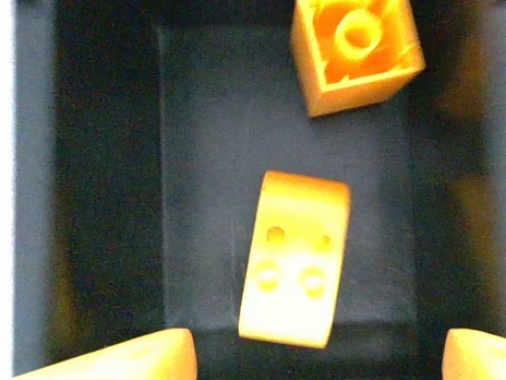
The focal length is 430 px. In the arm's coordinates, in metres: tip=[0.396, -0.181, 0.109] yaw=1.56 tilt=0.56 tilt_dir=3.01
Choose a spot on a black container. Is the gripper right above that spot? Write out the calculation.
Black container: pixel (161, 101)
Going straight down, the gripper lands at: (303, 297)
Error right in the picture: about -0.060 m
Error up in the picture: about 0.081 m
Picture right, in the arm's axes = (cos(yaw), sin(yaw)) = (cos(1.56), sin(1.56)) = (0.011, 1.000)
Picture up, in the arm's axes = (-sin(yaw), cos(yaw)) = (-1.000, 0.011)
Move = error right * picture right + error up * picture up = -0.060 * (0.011, 1.000) + 0.081 * (-1.000, 0.011) = (-0.082, -0.059) m
New position = tip + move = (0.396, -0.181) + (-0.082, -0.059) = (0.314, -0.240) m
Length of the move = sqrt((-0.082)^2 + (-0.059)^2) = 0.101 m
Lined up (within 0.02 m)? 0.101 >= 0.02, so no
